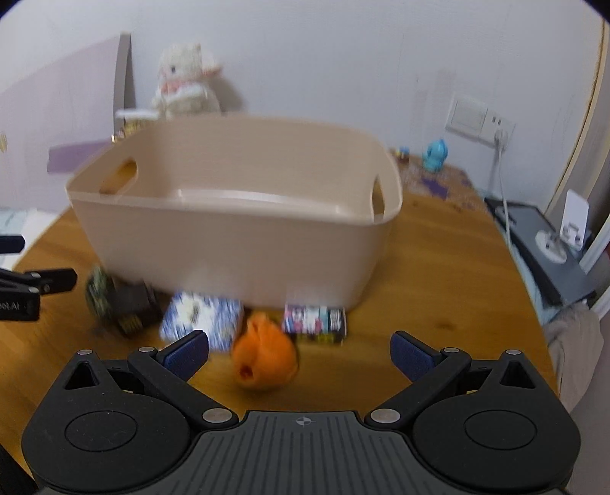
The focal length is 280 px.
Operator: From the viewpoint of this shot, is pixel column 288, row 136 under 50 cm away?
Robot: yes
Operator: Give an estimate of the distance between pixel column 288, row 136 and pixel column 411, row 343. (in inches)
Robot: 11.2 in
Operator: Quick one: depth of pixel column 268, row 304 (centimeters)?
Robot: 23.3 cm
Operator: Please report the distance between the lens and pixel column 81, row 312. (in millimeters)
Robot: 225 mm
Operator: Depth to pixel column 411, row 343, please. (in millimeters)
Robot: 111 mm
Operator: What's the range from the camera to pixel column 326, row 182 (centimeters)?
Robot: 34.8 cm
